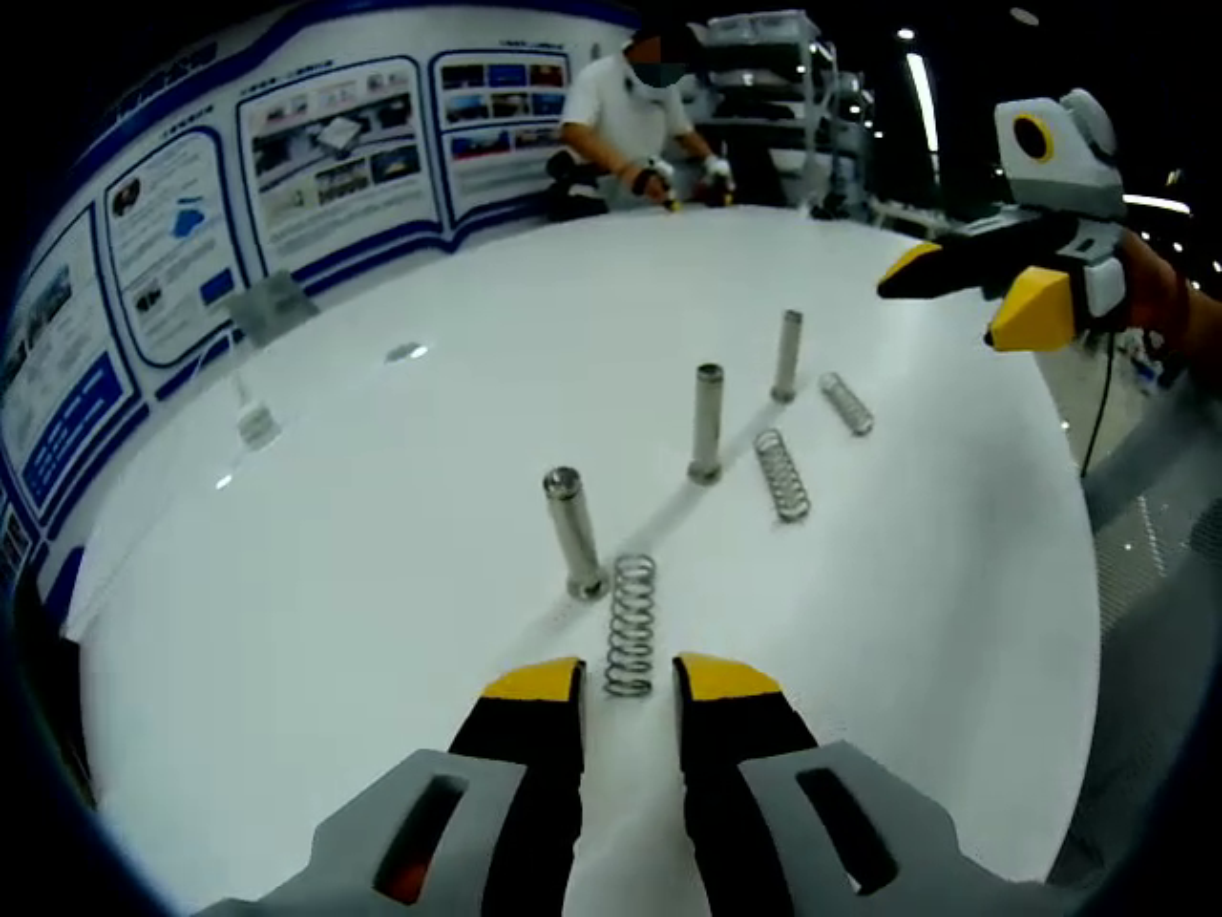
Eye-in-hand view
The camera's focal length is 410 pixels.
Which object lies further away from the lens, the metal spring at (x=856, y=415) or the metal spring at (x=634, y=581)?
metal spring at (x=856, y=415)

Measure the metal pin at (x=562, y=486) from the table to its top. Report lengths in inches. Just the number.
2.3

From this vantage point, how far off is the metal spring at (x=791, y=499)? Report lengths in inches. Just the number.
7.0

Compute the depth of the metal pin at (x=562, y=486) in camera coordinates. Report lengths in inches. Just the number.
4.6

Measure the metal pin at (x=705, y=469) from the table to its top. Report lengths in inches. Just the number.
2.2

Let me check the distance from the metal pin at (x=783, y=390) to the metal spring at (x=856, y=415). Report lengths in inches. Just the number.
1.9

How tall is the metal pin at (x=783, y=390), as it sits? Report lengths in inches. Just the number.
2.2

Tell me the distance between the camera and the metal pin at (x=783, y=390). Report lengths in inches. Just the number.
9.3

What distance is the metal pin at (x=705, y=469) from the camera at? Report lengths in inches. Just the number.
7.4

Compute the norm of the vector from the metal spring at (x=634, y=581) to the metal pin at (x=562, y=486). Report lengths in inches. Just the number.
2.3

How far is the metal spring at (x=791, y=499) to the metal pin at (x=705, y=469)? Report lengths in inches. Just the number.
1.7

